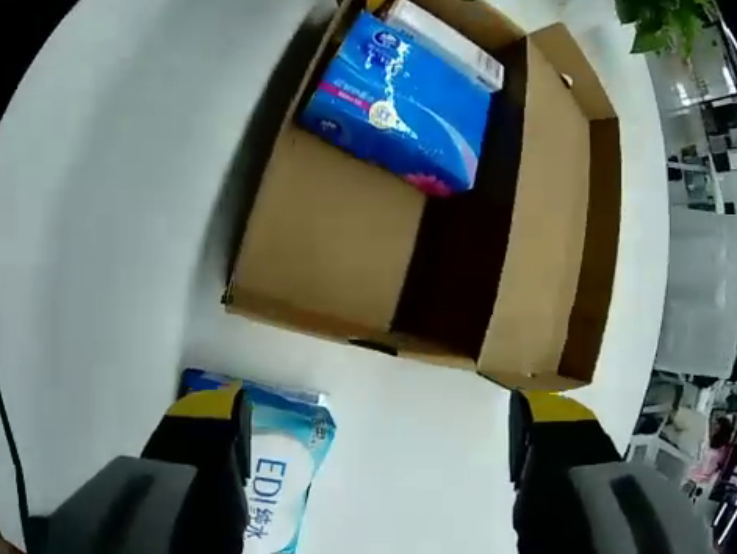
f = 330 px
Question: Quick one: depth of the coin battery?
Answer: I can't find the coin battery in this picture.

Question: How far apart, point to point, are pixel (407,71) and the blue soft pack at pixel (404,99)?
Answer: Between pixel (407,71) and the blue soft pack at pixel (404,99), the distance is 2.6 cm.

Question: Point to the white printed carton.
Answer: (449,39)

Question: Tell me the distance from the viewpoint to the cardboard shoe box at pixel (327,232).
Answer: Measured from the camera, the cardboard shoe box at pixel (327,232) is 24.7 cm away.

